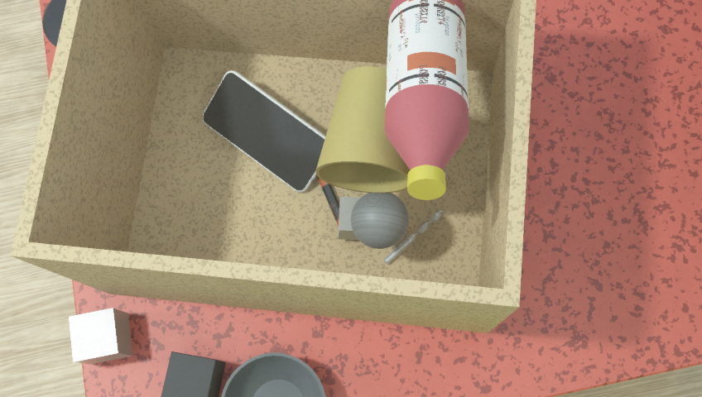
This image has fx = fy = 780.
1. Depth of the ball at (x=379, y=220) from the viewer in inches?
29 in
2. Depth of the cube at (x=100, y=336) from the viewer in inches?
31 in
3. Depth of the bottle at (x=426, y=89) from the viewer in inches?
25 in
4. Depth of the point at (x=516, y=22) from the viewer in inches?
27 in
5. Depth of the point at (x=70, y=145) from the viewer in inches?
27 in
6. Depth of the point at (x=133, y=108) from the viewer in inches?
32 in
7. Give the depth of the point at (x=473, y=80) relative to the camera. Use inches.
34 in
8. So how far away from us is the point at (x=236, y=179) in this picture in inches?
34 in
